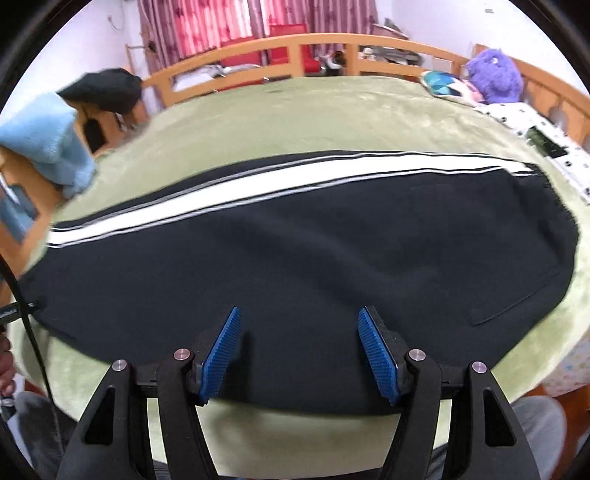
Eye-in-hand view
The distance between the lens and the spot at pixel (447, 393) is 60 millimeters.
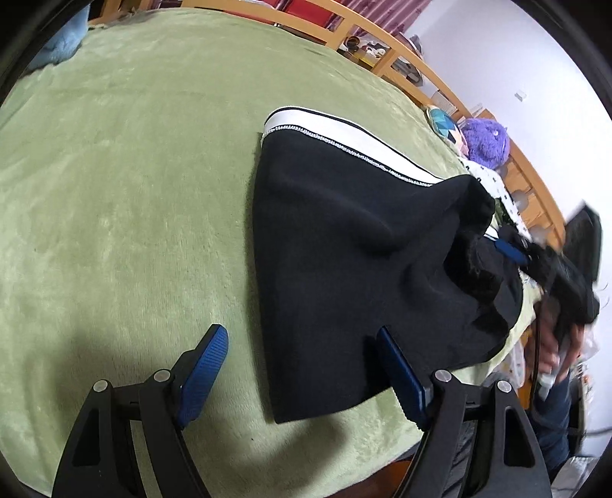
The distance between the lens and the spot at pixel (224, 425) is 95 millimeters.
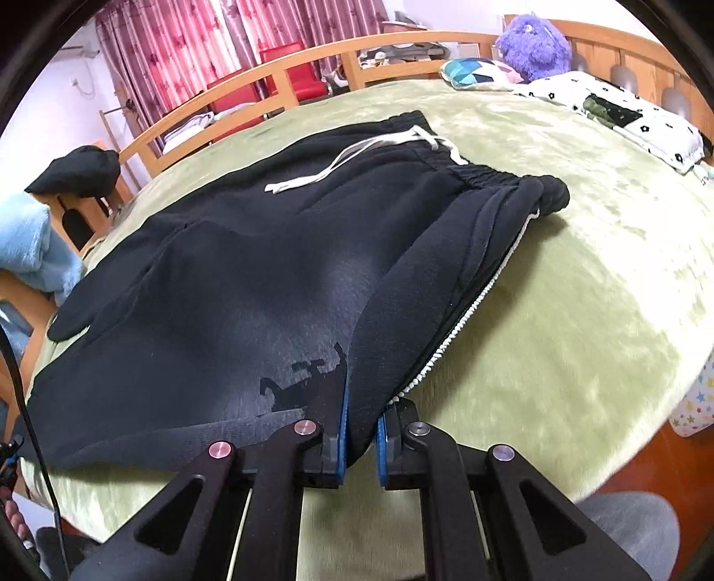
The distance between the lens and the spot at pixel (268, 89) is 1556 millimeters.
